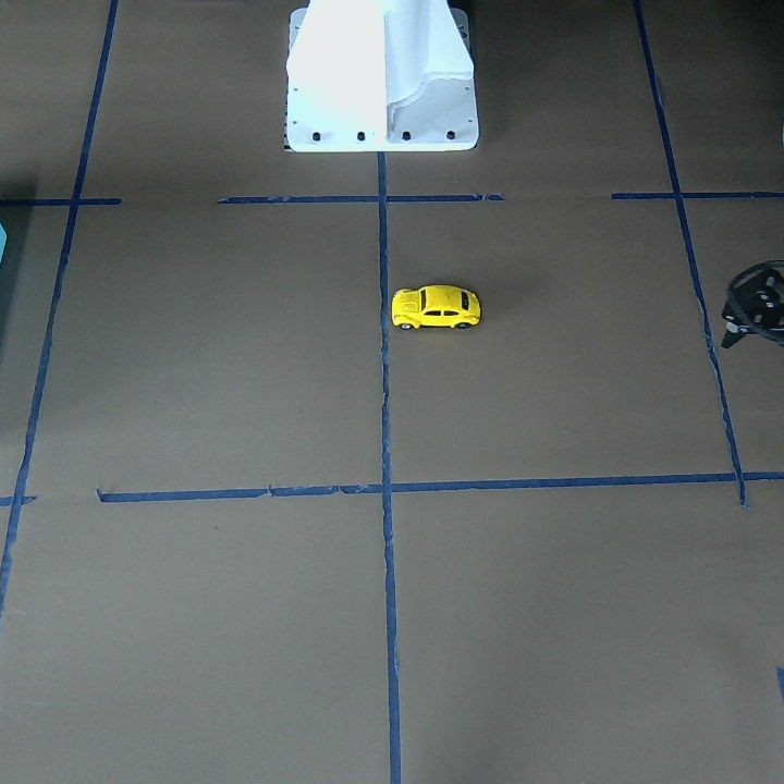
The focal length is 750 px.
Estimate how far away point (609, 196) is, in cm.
101.3
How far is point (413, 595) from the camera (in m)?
0.786
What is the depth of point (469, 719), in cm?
74.5
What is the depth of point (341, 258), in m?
0.959
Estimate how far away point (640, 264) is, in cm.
96.9
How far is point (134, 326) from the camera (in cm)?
89.9
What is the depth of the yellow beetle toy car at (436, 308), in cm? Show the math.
Edge pixels: (391, 309), (480, 306)
Real size ≈ 10.8 cm
Apparent size = √((480 - 391)² + (309 - 306)²) = 89 px
Depth = focal length × real size / apparent size = 750 × 10.8 / 89 = 91.0 cm
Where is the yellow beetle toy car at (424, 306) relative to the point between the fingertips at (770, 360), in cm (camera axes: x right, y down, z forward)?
-33.9, -7.3, 16.8
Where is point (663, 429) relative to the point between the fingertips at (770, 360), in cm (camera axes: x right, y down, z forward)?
-5.8, 7.3, 15.0
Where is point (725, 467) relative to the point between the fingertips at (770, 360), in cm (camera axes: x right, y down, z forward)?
0.8, 11.6, 13.4
